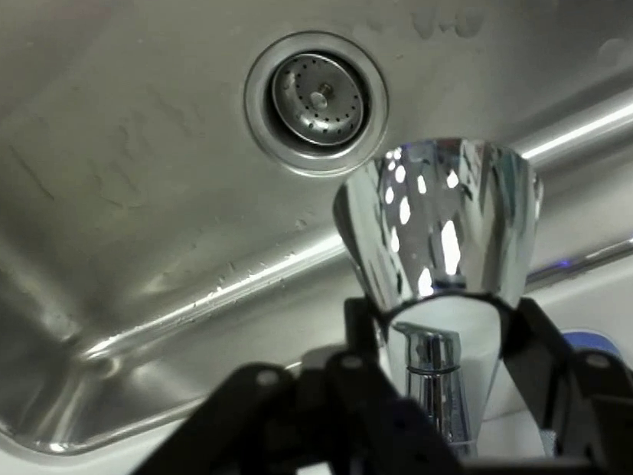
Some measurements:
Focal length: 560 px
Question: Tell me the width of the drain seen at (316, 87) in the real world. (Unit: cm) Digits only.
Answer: 11.2

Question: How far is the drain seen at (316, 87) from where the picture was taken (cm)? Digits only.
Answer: 44.1

